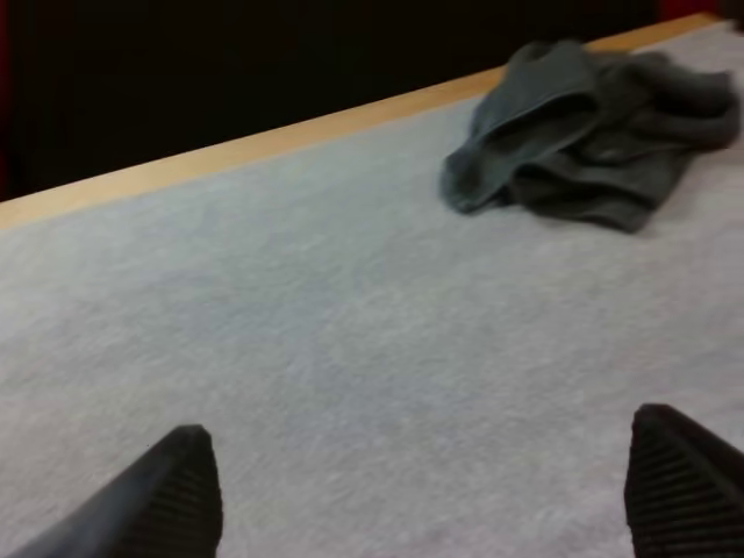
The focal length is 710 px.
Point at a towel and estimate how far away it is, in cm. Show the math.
Position in the image: (592, 128)
Endpoints: (470, 122), (720, 149)
Size in the image = sqrt((720 - 470)**2 + (149 - 122)**2) = 251 px
True size ~ 21.7 cm
Distance = focal length * true size / size in the image = 710 * 21.7 / 251 = 61.4 cm
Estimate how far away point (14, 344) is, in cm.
51.2
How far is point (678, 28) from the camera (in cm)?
80.9
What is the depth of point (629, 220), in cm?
54.3
